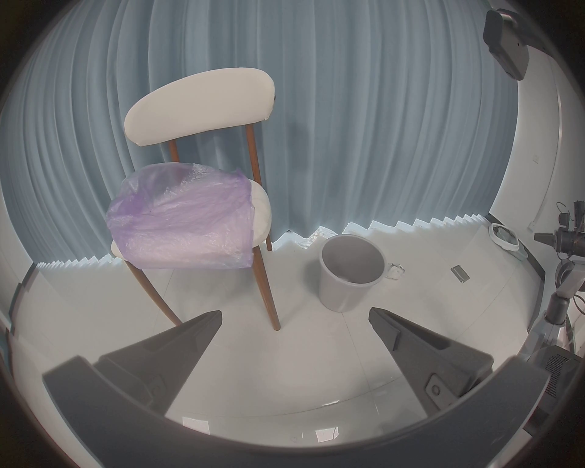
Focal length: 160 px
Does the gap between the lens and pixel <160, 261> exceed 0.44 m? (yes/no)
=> No
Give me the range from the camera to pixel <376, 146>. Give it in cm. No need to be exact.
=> 70 cm
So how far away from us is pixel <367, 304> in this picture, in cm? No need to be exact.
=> 64 cm
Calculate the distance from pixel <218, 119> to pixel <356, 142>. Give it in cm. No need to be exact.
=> 57 cm
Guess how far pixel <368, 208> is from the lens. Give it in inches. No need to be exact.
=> 37 in
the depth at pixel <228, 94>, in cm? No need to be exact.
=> 33 cm
